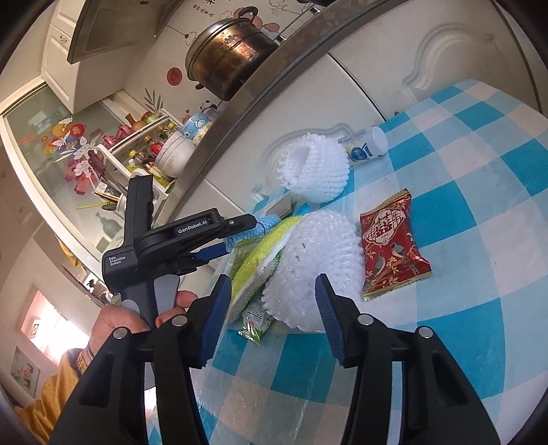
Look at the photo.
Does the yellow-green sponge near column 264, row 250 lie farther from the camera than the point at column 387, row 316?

Yep.

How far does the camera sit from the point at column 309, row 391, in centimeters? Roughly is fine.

Roughly 12cm.

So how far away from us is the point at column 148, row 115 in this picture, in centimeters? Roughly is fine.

Roughly 77cm.

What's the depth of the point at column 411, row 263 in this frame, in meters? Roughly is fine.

Roughly 0.12m.

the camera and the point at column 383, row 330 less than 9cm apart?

Yep.

